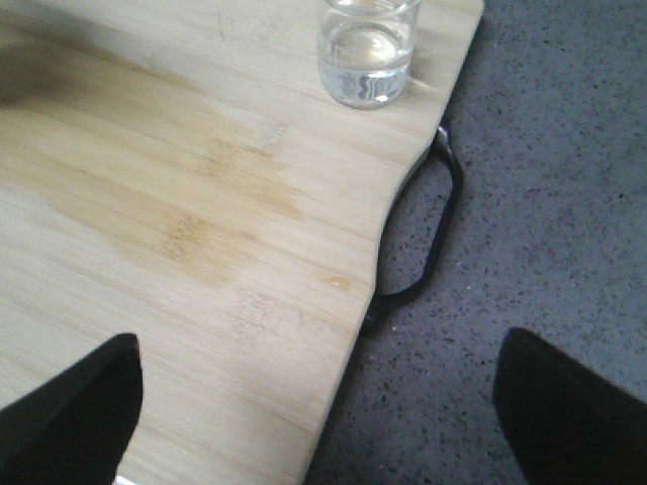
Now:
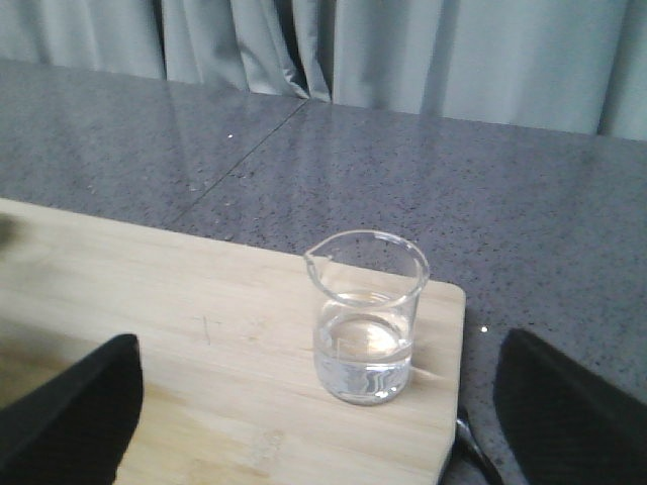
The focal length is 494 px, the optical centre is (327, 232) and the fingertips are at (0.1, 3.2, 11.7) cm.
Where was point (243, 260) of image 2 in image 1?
out of view
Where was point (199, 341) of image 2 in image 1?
[214, 37]
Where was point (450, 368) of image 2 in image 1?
[446, 81]
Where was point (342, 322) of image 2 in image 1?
[347, 29]
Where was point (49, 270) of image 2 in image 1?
out of view
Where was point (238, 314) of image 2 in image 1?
[250, 13]
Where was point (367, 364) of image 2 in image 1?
[364, 71]
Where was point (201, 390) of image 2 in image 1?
[217, 83]
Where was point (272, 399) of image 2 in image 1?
[278, 96]
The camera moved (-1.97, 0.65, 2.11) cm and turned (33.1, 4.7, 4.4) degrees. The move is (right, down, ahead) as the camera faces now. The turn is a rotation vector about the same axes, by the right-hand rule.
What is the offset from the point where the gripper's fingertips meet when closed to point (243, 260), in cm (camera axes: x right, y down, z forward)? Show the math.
In image 1: out of view, so can't triangulate
Depth ≈ 29.8 cm
Right of the camera = (x - centre x) * depth / focal length = (243 - 327) * 29.8 / 494 = -5.1 cm
Down from the camera = (y - centre y) * depth / focal length = (260 - 232) * 29.8 / 494 = 1.7 cm
From the fingertips = (right, down, depth) - fingertips = (-5.1, 1.7, 29.8) - (0.1, 3.2, 11.7) = (-5.2, -1.5, 18.1) cm
Between the fingers? no
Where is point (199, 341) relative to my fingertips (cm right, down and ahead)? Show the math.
In image 1: (214, 37)
Lens distortion: small
With the camera's turn undone = (214, 37) rotated by (-33.1, -4.7, -4.4) degrees = (173, 343)
Disparity in x = 173 - 199 = -26 px
Pixels from centre = 173 - 327 = -154 px
Depth = (focal length * move right - pixels from centre * move ahead) / disparity = (494 * (-1.97) - (-154) * 2.11) / (-26) = (-973.18 - (-324.94)) / (-26) = -648.24 / (-26) = 24.9 cm
Right of the camera = (x - centre x) * depth / focal length = (199 - 327) * 24.9 / 494 = -6.5 cm
Down from the camera = (y - centre y) * depth / focal length = (341 - 232) * 24.9 / 494 = 5.5 cm
From the fingertips = (right, down, depth) - fingertips = (-6.5, 5.5, 24.9) - (0.1, 3.2, 11.7) = (-6.6, 2.3, 13.2) cm
Between the fingers? no
